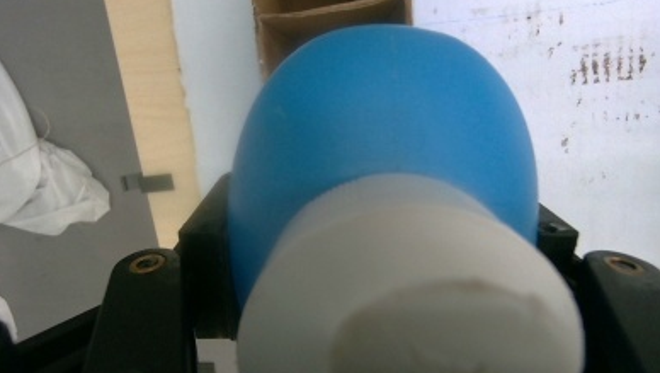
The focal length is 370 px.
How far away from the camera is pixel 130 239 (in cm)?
121.2

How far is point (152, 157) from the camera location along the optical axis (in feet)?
1.49

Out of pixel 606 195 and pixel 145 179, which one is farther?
pixel 145 179

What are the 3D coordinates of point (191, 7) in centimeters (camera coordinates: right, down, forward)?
(-15.3, -19.8, 39.8)

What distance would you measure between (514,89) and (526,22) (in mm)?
66

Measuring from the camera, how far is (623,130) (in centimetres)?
39.6

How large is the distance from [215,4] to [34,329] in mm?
1515

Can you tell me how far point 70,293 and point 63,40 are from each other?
852 mm

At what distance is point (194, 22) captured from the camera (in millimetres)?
402

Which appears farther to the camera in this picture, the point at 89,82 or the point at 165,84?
the point at 89,82

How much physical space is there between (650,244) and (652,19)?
244 mm

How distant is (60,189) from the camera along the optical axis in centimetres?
113.9

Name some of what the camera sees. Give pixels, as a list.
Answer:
- white cap (405, 305)
- bottle (388, 130)

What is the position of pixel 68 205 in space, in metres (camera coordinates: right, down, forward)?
(-0.841, 0.060, 1.160)

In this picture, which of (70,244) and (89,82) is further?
(70,244)

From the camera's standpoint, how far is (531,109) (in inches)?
15.54

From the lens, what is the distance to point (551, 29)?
37.4 cm

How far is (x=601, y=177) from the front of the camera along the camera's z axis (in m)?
0.41
